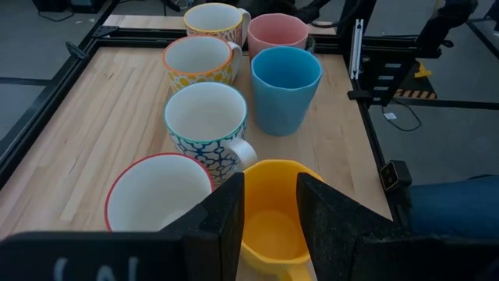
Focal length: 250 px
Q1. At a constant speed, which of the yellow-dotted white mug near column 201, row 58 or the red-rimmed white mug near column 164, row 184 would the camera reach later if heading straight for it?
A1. The yellow-dotted white mug

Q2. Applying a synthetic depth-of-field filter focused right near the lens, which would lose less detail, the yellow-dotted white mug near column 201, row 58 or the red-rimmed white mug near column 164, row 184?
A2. The red-rimmed white mug

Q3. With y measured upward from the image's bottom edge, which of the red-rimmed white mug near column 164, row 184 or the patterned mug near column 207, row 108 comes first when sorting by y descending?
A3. The patterned mug

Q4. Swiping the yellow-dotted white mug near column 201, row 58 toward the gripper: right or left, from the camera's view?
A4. Right

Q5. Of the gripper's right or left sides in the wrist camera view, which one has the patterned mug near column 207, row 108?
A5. Left

